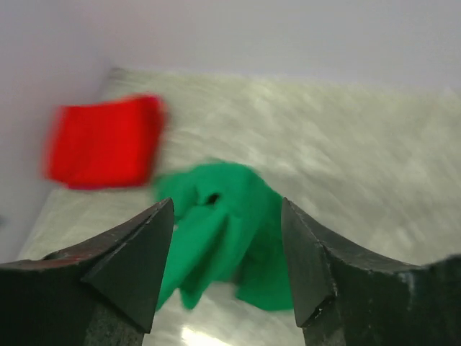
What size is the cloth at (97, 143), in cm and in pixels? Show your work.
True size ≈ 24.6 cm
Endpoints: (47, 147), (159, 139)
Apparent size = sqrt((159 - 47)^2 + (147 - 139)^2) = 112 px
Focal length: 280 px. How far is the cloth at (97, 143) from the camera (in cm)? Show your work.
Depth = focal length * true size / apparent size = 280 * 24.6 / 112 = 61.5 cm
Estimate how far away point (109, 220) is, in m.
0.608
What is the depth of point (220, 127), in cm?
61.7
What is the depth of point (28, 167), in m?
0.661
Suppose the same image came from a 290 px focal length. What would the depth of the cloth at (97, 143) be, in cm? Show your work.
Depth = focal length * true size / apparent size = 290 * 24.6 / 112 = 63.7 cm
